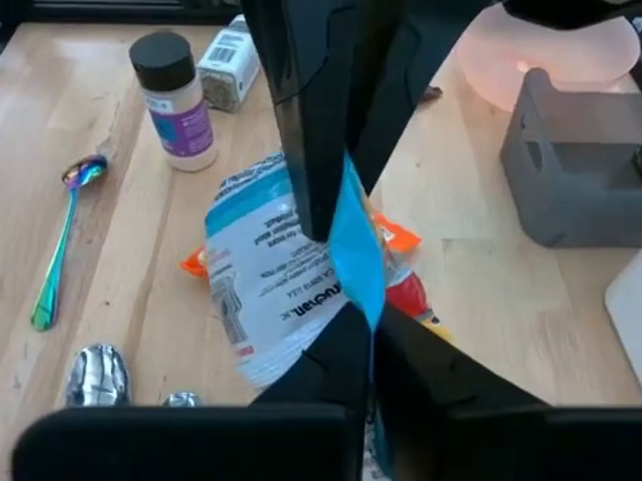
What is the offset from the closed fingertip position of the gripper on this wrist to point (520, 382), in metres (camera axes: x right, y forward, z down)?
(0.129, 0.191, 0.081)

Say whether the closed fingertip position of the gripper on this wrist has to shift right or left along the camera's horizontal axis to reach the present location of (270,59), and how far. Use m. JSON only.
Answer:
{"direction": "left", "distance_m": 0.024}

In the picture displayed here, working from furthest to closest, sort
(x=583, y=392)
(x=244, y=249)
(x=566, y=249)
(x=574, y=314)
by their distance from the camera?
(x=566, y=249) > (x=574, y=314) > (x=583, y=392) > (x=244, y=249)

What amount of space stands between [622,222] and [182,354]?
34.1 centimetres

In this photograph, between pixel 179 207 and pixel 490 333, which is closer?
pixel 490 333

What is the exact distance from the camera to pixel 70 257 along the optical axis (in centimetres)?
34.9

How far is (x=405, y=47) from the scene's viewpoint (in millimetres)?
95

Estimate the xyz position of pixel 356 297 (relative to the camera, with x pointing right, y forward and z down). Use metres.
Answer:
(0.008, 0.097, 0.013)

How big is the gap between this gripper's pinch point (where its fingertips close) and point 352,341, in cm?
3.0

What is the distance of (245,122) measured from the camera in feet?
1.435

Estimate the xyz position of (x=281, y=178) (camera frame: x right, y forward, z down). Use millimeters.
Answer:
(-11, 123, -18)

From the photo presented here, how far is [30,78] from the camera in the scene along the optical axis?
18.44 inches

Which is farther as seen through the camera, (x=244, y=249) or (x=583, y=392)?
(x=583, y=392)

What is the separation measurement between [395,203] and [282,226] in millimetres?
274

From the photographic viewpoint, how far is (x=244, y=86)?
439 millimetres

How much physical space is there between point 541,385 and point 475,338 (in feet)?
0.173

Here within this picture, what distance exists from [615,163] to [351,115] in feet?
1.374

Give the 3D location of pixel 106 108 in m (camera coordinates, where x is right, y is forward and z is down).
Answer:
(-0.221, 0.445, -0.136)

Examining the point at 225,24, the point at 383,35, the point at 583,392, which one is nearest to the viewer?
the point at 383,35

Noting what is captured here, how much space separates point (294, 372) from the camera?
68mm

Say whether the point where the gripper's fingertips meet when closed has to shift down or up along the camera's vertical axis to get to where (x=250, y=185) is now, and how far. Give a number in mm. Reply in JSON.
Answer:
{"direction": "up", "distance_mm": 36}

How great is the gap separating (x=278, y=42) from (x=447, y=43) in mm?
39

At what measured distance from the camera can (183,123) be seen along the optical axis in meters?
0.352

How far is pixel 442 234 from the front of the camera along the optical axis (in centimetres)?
36.7

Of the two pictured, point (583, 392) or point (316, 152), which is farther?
point (583, 392)

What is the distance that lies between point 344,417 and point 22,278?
0.385m

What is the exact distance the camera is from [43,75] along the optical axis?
0.471 meters
